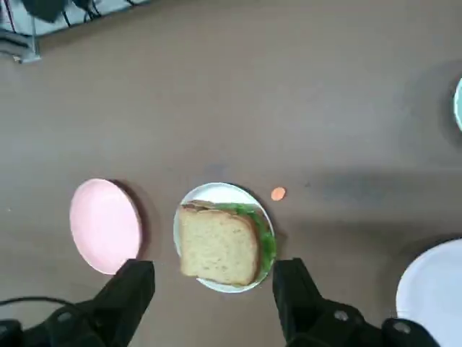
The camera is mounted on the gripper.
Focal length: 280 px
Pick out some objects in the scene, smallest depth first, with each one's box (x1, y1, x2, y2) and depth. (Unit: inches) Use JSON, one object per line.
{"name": "white plate", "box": [396, 239, 462, 347], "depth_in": 13.8}
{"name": "sandwich", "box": [179, 200, 276, 286], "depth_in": 15.6}
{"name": "orange carrot slice", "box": [271, 187, 286, 201], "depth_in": 16.8}
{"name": "white plate", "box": [173, 182, 274, 293], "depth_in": 18.3}
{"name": "pink plate", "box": [70, 179, 141, 275], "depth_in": 23.3}

